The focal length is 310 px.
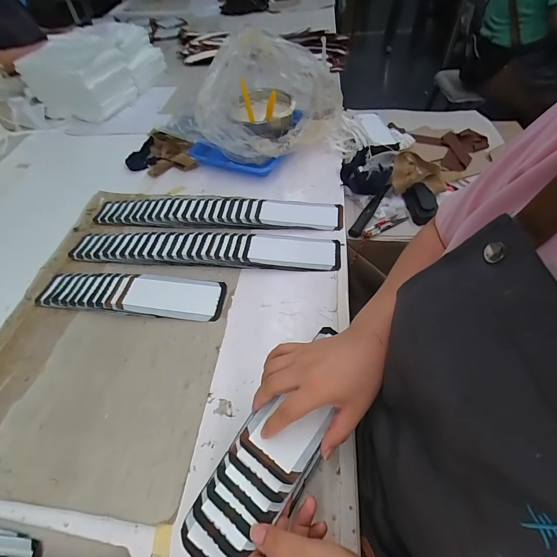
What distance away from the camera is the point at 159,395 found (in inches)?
16.06

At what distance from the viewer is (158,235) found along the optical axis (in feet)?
1.91

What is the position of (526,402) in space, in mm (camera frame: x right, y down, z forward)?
(137, 68, 168)

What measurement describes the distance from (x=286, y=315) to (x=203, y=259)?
17.9 cm

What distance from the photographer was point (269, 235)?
564mm

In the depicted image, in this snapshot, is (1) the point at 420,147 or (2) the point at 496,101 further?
(2) the point at 496,101

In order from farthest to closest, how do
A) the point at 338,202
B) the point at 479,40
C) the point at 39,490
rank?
the point at 479,40
the point at 338,202
the point at 39,490

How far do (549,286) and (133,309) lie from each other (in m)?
0.49

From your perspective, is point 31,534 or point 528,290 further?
point 31,534

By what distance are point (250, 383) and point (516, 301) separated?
31.3 cm

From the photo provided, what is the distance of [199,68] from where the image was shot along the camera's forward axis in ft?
3.91

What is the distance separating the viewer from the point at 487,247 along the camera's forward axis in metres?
0.22

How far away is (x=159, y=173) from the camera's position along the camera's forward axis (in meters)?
0.72

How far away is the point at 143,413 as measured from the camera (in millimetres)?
397

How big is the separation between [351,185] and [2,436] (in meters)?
0.68

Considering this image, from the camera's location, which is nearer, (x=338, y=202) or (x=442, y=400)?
(x=442, y=400)

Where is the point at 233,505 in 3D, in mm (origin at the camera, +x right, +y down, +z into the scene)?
(-41, 206, 276)

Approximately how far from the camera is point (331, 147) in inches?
28.26

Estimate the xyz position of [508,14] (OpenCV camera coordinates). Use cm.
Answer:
(95.1, -109.4, 126.3)

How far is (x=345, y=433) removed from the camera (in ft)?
0.95

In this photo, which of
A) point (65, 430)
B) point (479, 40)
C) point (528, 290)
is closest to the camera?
point (528, 290)

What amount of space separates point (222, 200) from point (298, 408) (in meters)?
0.46

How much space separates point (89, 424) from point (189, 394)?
5.12 inches
